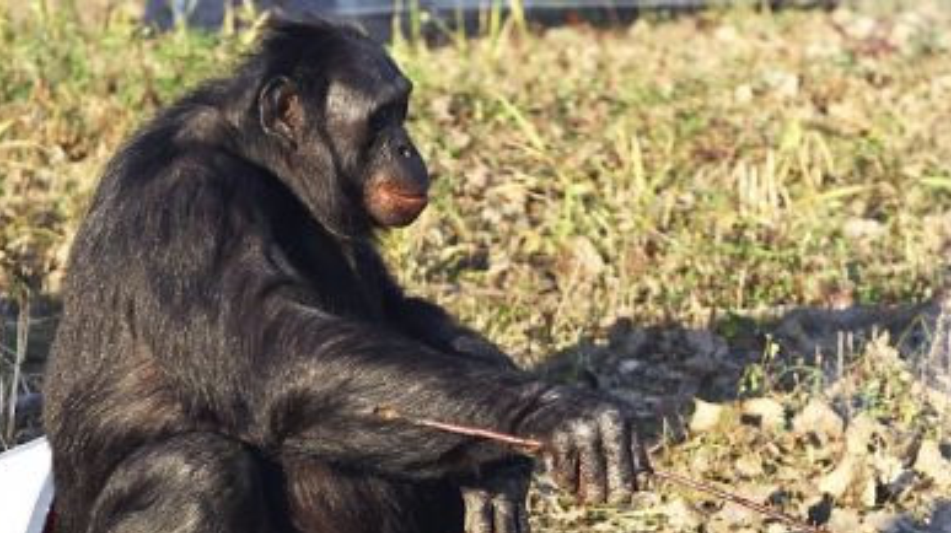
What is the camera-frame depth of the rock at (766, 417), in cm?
757.4
